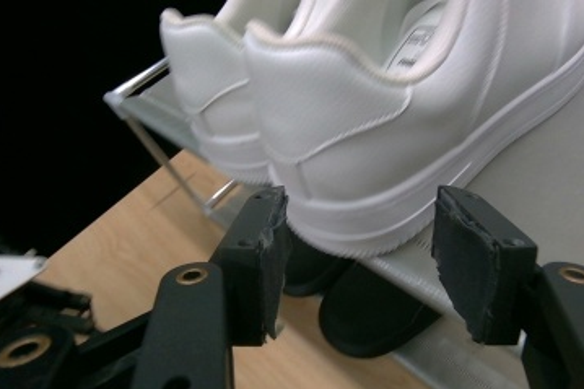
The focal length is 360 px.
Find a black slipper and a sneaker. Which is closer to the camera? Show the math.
Black slipper: at (373, 316), depth: about 32.0 cm
Sneaker: at (410, 83), depth: about 13.4 cm
Compare the depths: 13.4 < 32.0
Closer: sneaker
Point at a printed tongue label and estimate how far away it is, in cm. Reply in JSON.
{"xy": [414, 43], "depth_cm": 19.3}
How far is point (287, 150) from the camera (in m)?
0.143
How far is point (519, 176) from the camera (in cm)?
18.8
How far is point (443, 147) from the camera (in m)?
0.156
